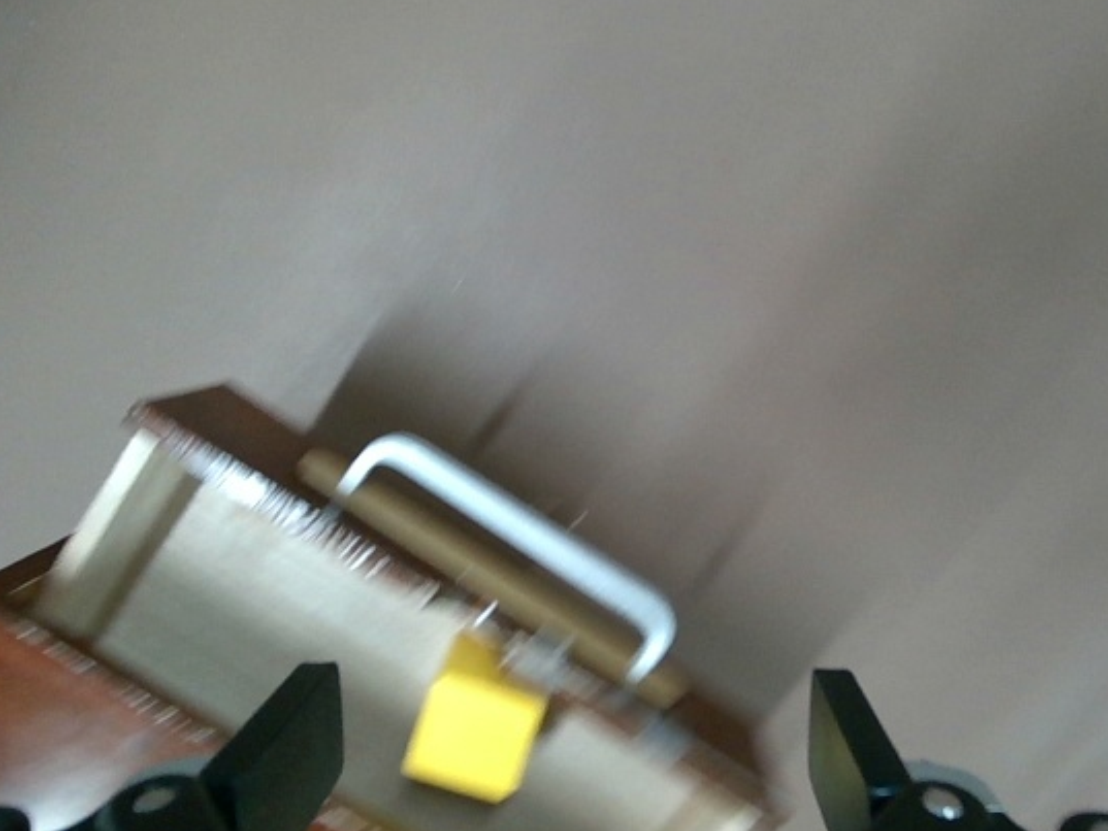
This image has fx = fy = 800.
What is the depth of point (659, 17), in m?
0.46
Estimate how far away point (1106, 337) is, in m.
0.49
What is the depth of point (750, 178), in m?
0.48
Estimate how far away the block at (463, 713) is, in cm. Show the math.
Physical size ≈ 5.4 cm
Opposite edges: (423, 698), (533, 740)
Apparent size = sqrt((533 - 423)^2 + (740 - 698)^2) = 118 px
Depth = focal length * physical size / apparent size = 800 * 5.4 / 118 = 36.6 cm
